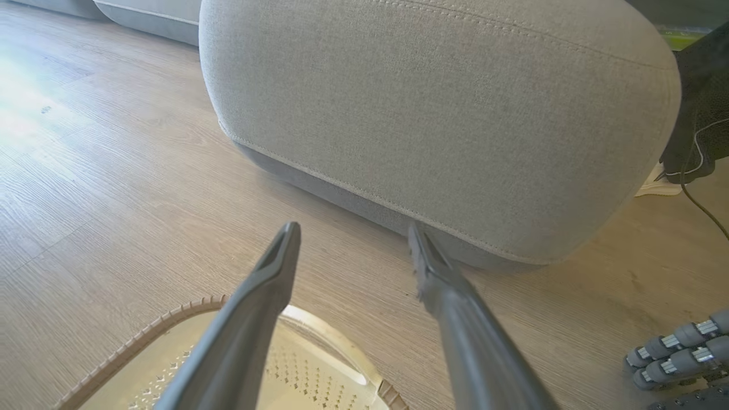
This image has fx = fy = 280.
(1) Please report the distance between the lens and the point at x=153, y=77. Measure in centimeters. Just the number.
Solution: 80.9
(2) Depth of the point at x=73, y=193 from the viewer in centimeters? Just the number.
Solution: 47.4
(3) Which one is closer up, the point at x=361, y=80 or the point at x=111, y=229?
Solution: point at x=361, y=80
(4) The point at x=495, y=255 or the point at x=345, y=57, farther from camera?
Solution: point at x=495, y=255
